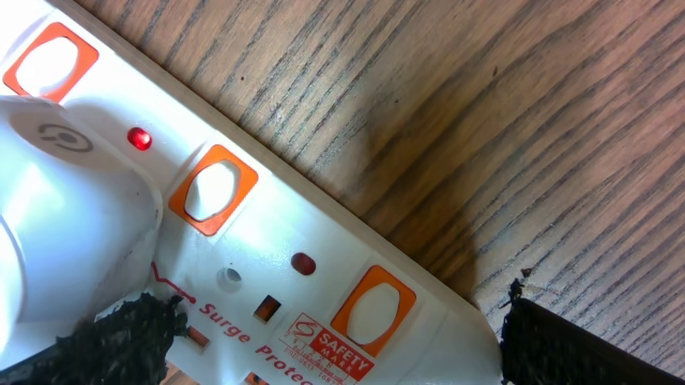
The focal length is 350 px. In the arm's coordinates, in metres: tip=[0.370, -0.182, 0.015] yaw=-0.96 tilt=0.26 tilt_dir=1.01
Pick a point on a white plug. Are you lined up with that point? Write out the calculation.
White plug: at (64, 203)
Where the gripper would land: (339, 318)
Error right in the picture ≈ -0.049 m
Error up in the picture ≈ 0.038 m
Picture right, in the arm's axes = (cos(yaw), sin(yaw)) = (cos(-0.96), sin(-0.96)) = (0.574, -0.819)
Picture up, in the arm's axes = (-sin(yaw), cos(yaw)) = (0.819, 0.574)
Move = error right * picture right + error up * picture up = -0.049 * (0.574, -0.819) + 0.038 * (0.819, 0.574) = (0.003, 0.062) m
Target = tip + move = (0.370, -0.182) + (0.003, 0.062) = (0.373, -0.120) m
Distance to move = sqrt(0.003^2 + 0.062^2) = 0.062 m
Lined up (within 0.02 m)? 0.062 >= 0.02, so no
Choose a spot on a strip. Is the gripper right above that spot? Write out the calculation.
Strip: at (268, 257)
Where the gripper would land: (339, 318)
Error right in the picture ≈ -0.020 m
Error up in the picture ≈ 0.017 m
Picture right, in the arm's axes = (cos(yaw), sin(yaw)) = (cos(-0.96), sin(-0.96)) = (0.574, -0.819)
Picture up, in the arm's axes = (-sin(yaw), cos(yaw)) = (0.819, 0.574)
Move = error right * picture right + error up * picture up = -0.020 * (0.574, -0.819) + 0.017 * (0.819, 0.574) = (0.002, 0.026) m
Target = tip + move = (0.370, -0.182) + (0.002, 0.026) = (0.372, -0.156) m
Distance to move = sqrt(0.002^2 + 0.026^2) = 0.026 m
Lined up (within 0.02 m)? 0.026 >= 0.02, so no
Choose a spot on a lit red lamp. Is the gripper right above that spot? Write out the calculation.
Lit red lamp: at (138, 138)
Where the gripper would land: (339, 318)
Error right in the picture ≈ -0.054 m
Error up in the picture ≈ 0.048 m
Picture right, in the arm's axes = (cos(yaw), sin(yaw)) = (cos(-0.96), sin(-0.96)) = (0.574, -0.819)
Picture up, in the arm's axes = (-sin(yaw), cos(yaw)) = (0.819, 0.574)
Move = error right * picture right + error up * picture up = -0.054 * (0.574, -0.819) + 0.048 * (0.819, 0.574) = (0.008, 0.072) m
Target = tip + move = (0.370, -0.182) + (0.008, 0.072) = (0.378, -0.110) m
Distance to move = sqrt(0.008^2 + 0.072^2) = 0.072 m
Lined up (within 0.02 m)? 0.072 >= 0.02, so no
